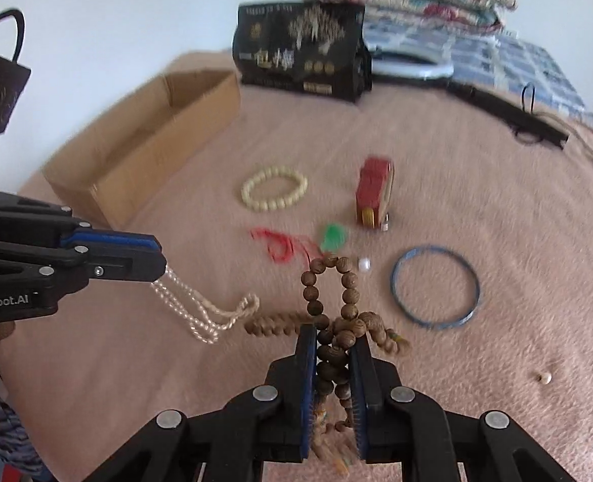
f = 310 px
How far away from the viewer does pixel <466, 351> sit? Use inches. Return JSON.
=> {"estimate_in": 7.0}
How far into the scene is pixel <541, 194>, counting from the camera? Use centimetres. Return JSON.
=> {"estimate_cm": 26.4}
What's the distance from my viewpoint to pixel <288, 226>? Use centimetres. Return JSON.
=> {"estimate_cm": 26.7}
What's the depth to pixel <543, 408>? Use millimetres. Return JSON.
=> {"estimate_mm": 137}
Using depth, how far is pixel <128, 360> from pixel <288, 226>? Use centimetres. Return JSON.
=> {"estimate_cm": 17.4}
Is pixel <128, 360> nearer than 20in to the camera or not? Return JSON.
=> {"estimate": true}
